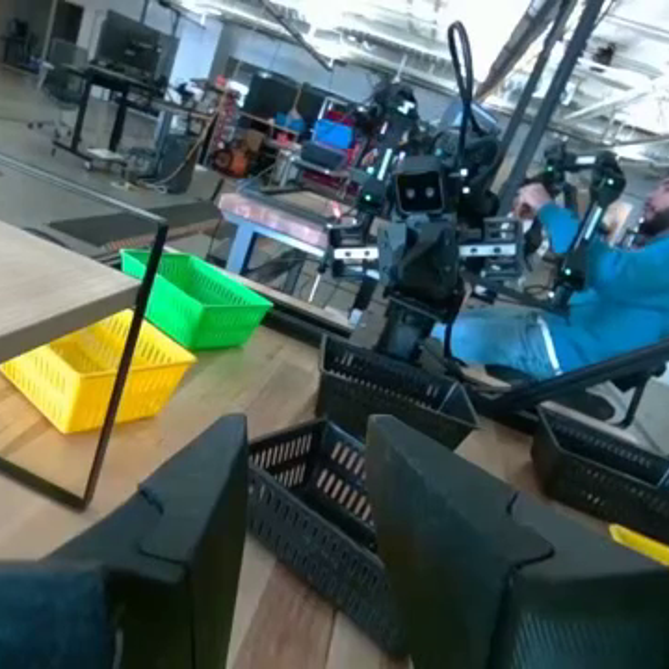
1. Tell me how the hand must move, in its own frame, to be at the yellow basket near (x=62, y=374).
14.8 centimeters to the left / 10.6 centimeters down / 27.9 centimeters forward
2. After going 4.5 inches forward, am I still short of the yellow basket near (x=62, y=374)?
yes
